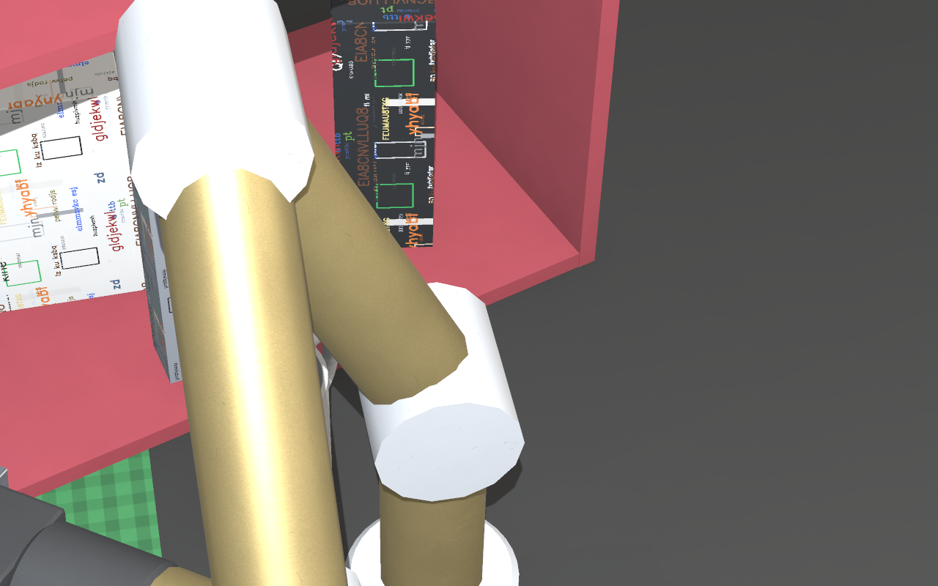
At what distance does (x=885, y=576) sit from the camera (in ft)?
3.906

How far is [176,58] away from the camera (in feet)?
2.722

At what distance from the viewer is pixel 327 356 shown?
1236mm

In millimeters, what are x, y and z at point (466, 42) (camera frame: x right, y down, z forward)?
(-2, -171, 1382)

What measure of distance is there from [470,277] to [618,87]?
0.775ft

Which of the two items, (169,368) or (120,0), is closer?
(120,0)

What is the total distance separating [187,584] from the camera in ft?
2.922

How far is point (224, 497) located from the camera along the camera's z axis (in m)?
0.855

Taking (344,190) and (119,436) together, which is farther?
(119,436)

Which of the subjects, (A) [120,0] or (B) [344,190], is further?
(A) [120,0]

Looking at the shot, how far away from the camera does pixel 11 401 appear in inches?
49.19

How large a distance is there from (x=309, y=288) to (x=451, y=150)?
509mm

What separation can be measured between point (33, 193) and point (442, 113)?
329mm

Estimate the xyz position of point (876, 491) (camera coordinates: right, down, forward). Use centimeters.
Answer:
(24.8, 12.1, 123.4)

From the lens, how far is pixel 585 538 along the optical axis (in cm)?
120.5

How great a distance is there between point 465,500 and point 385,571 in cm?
8.9

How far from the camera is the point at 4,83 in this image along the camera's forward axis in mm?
998
